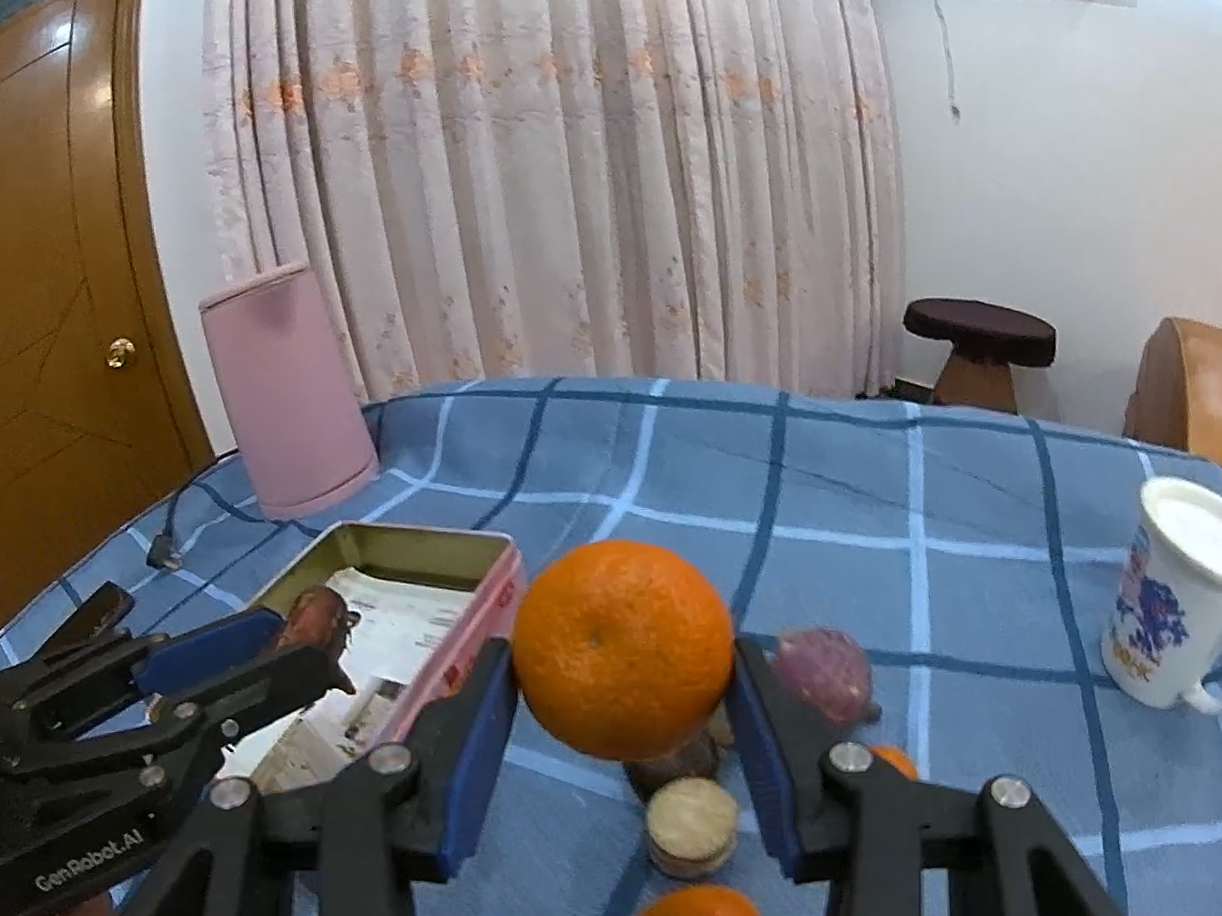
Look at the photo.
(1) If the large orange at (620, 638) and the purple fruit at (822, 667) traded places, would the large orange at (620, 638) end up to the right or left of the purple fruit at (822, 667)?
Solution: Right
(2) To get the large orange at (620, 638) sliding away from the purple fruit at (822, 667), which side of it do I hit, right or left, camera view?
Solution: Right
